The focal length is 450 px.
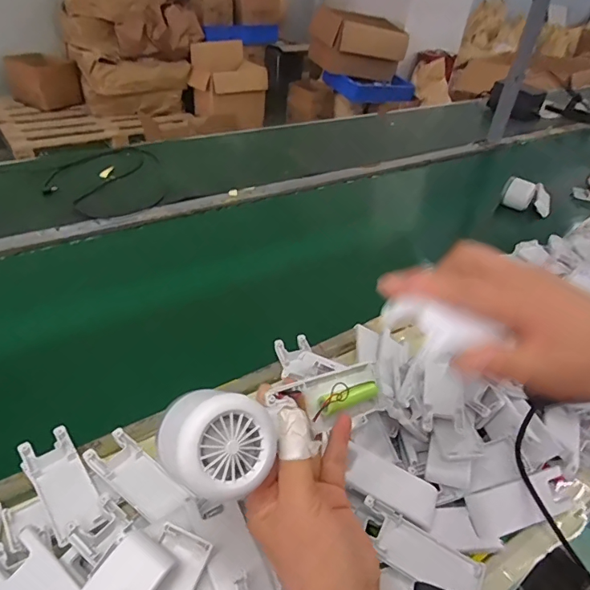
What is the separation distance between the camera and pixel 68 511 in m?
0.360

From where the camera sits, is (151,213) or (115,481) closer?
(115,481)

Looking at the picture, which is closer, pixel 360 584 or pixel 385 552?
pixel 360 584

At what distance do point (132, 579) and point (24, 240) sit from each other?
59.9cm

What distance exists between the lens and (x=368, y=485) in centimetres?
37.9

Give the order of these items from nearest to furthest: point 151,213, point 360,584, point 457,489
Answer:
point 360,584
point 457,489
point 151,213

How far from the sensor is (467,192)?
1193 millimetres

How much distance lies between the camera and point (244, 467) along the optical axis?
24.6 centimetres

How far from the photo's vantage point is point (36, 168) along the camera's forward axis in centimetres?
90.1

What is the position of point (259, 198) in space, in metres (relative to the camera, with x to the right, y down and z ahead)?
(-0.069, -0.189, 0.905)

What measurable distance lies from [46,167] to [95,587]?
0.841m

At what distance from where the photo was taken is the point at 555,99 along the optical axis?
1.555 metres

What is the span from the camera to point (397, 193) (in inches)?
42.92

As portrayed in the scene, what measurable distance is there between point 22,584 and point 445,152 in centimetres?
116.9

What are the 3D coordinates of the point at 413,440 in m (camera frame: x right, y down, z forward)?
(0.120, 0.147, 0.447)

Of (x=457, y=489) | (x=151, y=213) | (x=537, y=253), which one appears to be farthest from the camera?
(x=151, y=213)

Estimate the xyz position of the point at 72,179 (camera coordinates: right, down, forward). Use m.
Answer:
(-0.430, -0.222, 0.896)

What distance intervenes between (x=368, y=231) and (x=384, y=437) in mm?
708

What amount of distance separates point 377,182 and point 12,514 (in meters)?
0.909

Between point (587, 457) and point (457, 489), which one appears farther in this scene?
point (587, 457)

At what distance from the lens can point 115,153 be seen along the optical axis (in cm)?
100.2

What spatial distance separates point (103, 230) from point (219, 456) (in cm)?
62.4

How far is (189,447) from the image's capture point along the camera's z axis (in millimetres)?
234
